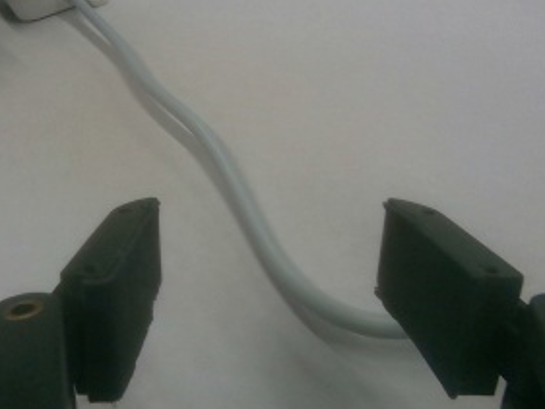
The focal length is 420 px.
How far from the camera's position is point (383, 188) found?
20.2cm

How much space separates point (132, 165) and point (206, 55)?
0.318 ft

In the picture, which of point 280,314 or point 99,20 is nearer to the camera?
point 280,314

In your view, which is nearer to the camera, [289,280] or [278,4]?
[289,280]

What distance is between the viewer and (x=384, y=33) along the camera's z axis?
0.910 ft

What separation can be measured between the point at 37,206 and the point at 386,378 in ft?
0.552

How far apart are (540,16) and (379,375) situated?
268 mm

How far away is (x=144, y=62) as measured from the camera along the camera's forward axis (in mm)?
256

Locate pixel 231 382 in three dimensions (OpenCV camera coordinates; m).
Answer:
(-0.015, 0.064, 0.150)

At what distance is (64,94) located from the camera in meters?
0.241

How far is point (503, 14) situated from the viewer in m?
0.292

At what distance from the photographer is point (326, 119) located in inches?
9.02

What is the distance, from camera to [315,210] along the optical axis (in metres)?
0.193

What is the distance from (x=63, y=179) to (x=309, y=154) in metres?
0.124

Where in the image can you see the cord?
(241, 200)

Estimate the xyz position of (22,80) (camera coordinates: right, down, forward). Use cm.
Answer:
(-15.7, -7.8, 25.0)

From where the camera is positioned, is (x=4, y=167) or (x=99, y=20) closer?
(x=4, y=167)

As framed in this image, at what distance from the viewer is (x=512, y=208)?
0.644 feet
